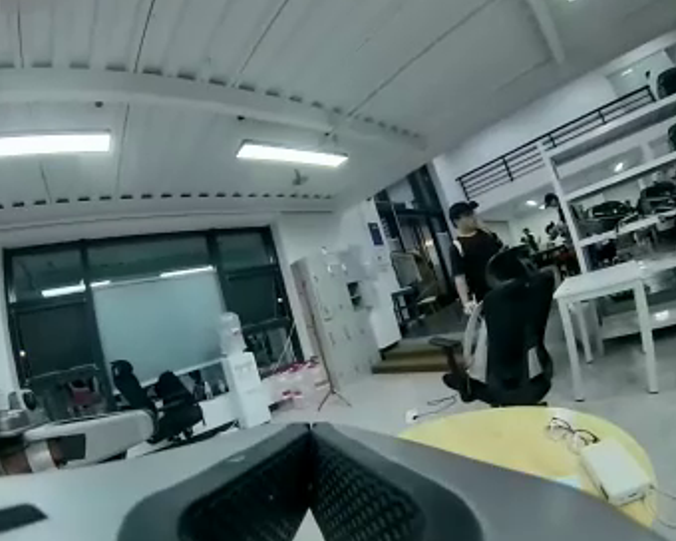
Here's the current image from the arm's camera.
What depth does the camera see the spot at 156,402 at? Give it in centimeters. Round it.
289 cm
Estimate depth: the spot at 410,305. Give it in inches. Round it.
239 in
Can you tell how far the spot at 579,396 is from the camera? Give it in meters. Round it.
1.80 m
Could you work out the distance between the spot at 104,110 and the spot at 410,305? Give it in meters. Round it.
5.74 m
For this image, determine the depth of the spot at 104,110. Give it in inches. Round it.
72 in
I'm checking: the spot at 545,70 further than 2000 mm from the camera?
yes
